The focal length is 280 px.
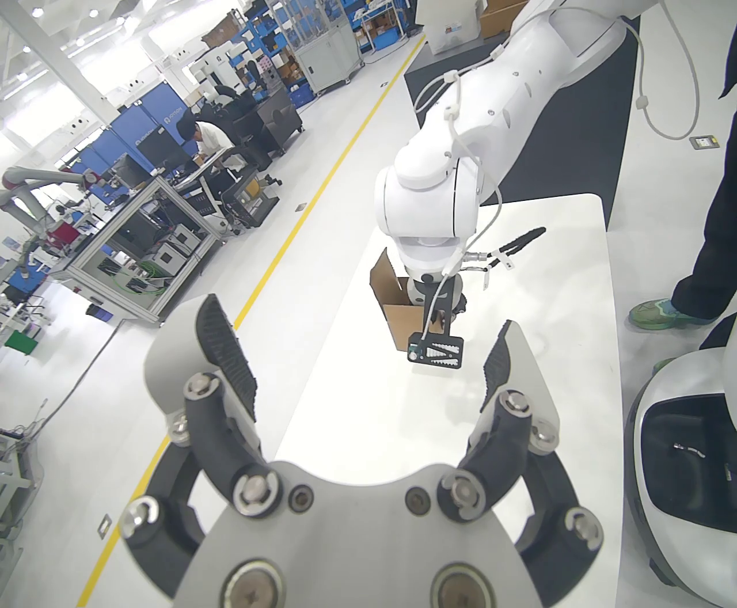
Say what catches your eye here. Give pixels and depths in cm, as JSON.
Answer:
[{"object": "open-mouthed box", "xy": [397, 314], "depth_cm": 43.6}]

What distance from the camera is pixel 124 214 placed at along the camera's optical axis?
7.785 feet

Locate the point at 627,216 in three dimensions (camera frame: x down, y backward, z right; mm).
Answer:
(-436, -1240, 1294)

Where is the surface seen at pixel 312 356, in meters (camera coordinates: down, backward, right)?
(0.290, -1.617, -0.271)

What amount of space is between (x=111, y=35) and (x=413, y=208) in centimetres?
901.6

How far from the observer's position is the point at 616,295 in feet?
3.557

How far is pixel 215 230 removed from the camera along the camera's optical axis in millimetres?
3036

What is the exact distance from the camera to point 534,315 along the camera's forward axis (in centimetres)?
52.3

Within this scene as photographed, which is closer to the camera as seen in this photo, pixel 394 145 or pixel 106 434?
pixel 106 434

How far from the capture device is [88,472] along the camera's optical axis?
6.311 feet

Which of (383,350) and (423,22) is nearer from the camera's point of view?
(383,350)

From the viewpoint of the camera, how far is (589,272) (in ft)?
1.699

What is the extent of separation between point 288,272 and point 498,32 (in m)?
1.833

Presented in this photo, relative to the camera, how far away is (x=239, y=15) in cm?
583.6

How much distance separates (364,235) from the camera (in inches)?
81.11

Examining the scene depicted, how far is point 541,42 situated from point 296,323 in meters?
1.727

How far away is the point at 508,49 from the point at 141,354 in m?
3.250

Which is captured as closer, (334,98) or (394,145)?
(394,145)
